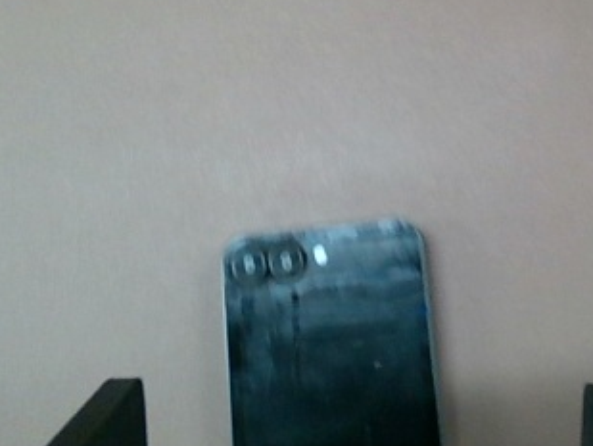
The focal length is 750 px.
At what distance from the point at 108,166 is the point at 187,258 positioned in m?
0.048

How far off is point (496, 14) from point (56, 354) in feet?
0.679

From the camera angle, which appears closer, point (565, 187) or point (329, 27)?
point (565, 187)

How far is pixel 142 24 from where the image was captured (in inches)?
11.81

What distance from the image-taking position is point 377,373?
0.887 feet

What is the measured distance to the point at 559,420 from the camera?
0.258 meters

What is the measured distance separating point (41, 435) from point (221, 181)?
11.0cm

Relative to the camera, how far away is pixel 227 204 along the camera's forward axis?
287 mm

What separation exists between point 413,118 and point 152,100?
0.332ft

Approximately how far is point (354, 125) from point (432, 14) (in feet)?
0.175

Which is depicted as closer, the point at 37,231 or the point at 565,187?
the point at 565,187

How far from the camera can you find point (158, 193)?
293 mm

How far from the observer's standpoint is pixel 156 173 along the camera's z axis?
0.294 meters

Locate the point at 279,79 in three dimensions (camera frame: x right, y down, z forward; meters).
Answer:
(-0.007, -0.055, 0.287)

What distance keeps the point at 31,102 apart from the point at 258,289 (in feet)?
0.383

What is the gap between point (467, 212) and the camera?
0.885ft

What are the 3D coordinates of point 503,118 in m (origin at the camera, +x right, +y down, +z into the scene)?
(0.077, -0.039, 0.270)

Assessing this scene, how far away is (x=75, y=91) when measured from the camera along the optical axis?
30.3 centimetres

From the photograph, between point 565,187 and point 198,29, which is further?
point 198,29

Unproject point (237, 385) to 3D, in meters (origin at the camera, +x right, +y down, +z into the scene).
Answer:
(-0.020, 0.057, 0.279)

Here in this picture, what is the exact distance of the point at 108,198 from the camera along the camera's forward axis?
296 millimetres
